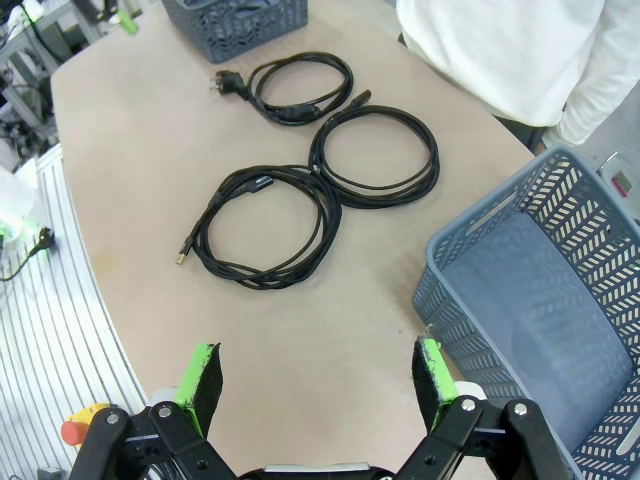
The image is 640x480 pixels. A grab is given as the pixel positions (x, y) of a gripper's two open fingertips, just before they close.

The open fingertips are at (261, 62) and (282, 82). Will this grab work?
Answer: Yes

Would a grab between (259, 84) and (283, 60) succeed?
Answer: No

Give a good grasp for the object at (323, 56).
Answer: [[242, 110], [276, 102]]

